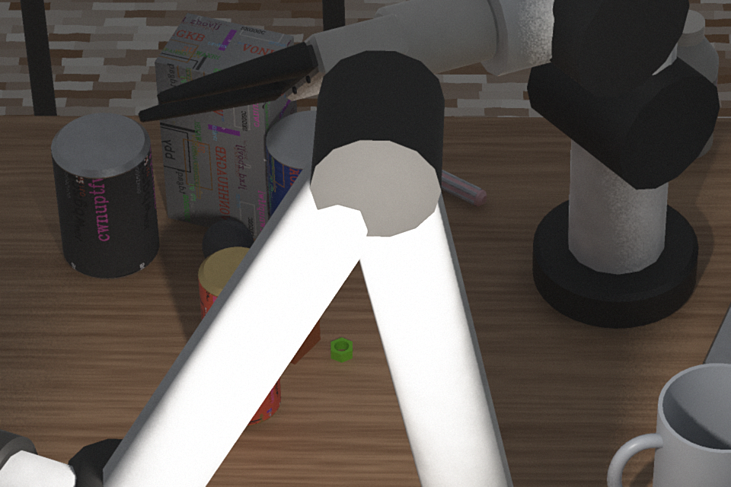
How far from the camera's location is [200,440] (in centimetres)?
165.2

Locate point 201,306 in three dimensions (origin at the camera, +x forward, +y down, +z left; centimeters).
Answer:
(210.6, 4.4, 11.5)

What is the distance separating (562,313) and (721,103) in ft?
5.130

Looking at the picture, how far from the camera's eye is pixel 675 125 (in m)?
2.127

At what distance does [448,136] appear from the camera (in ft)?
7.875

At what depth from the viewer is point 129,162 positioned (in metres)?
2.217

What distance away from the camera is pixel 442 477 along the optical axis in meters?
1.777

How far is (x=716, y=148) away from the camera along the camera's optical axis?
238.3 cm

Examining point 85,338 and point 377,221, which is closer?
point 377,221

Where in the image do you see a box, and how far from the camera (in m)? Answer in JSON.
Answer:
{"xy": [218, 141], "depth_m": 2.260}

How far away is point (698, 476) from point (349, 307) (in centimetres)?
35.4

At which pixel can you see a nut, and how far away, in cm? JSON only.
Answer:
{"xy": [341, 345], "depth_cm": 222.0}

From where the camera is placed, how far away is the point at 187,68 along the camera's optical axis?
2.222m

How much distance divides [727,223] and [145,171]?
45.3cm

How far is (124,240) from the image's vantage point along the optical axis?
225.6 cm

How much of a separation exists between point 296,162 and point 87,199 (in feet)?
0.528

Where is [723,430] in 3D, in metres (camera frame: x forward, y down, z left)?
(2.097, 0.131, -0.250)

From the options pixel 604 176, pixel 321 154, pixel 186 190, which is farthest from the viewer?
pixel 186 190

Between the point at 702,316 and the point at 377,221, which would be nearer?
the point at 377,221
